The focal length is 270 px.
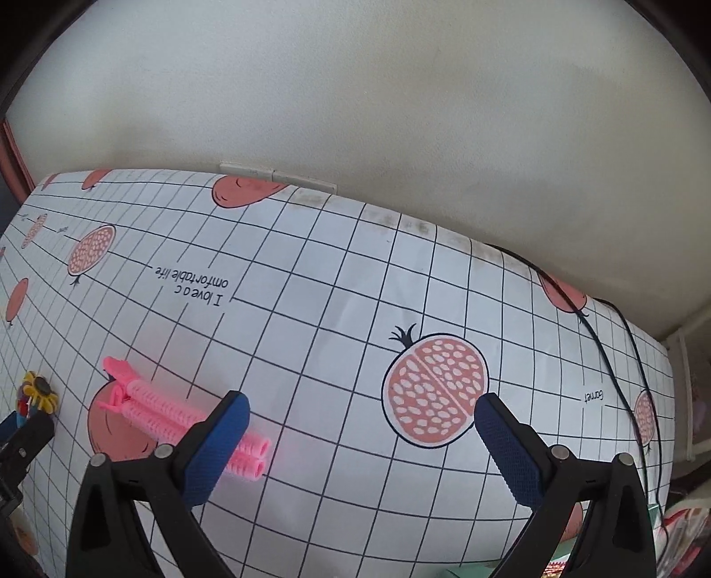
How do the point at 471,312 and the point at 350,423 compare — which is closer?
the point at 350,423

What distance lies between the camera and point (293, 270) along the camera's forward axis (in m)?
0.172

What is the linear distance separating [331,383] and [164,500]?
106 millimetres

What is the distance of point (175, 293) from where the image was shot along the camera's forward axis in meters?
0.155

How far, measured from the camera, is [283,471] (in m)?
0.118

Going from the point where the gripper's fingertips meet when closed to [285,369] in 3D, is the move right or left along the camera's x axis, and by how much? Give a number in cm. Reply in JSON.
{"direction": "left", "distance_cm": 4.1}

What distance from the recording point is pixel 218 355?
0.464ft

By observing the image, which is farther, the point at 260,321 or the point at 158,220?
the point at 158,220

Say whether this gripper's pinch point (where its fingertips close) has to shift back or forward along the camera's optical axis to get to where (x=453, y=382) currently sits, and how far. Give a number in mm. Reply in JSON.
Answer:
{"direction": "forward", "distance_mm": 21}

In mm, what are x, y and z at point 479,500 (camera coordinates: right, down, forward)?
(68, 107, 118)

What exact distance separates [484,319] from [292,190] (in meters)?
0.177

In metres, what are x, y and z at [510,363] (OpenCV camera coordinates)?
(0.100, 0.033, 0.159)

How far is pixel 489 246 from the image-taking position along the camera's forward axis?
7.92 inches

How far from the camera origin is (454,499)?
0.119 metres

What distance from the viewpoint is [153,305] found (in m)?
0.149

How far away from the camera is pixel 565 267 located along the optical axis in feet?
0.882

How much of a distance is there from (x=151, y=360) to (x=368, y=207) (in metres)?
0.190

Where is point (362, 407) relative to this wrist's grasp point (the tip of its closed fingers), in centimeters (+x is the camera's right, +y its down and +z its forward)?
(0.1, 1.3, 1.0)

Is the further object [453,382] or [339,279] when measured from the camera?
[339,279]

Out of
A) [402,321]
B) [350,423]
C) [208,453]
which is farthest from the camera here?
[402,321]

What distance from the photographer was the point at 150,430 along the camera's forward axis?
0.349 feet

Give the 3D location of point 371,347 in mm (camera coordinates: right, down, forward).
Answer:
(7, 19, 155)

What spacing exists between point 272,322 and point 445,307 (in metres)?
0.109

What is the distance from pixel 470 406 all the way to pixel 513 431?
0.072 metres

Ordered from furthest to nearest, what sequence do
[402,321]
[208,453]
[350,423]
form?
1. [402,321]
2. [350,423]
3. [208,453]

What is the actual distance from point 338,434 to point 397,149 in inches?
9.69

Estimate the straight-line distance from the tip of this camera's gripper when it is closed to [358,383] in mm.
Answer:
15
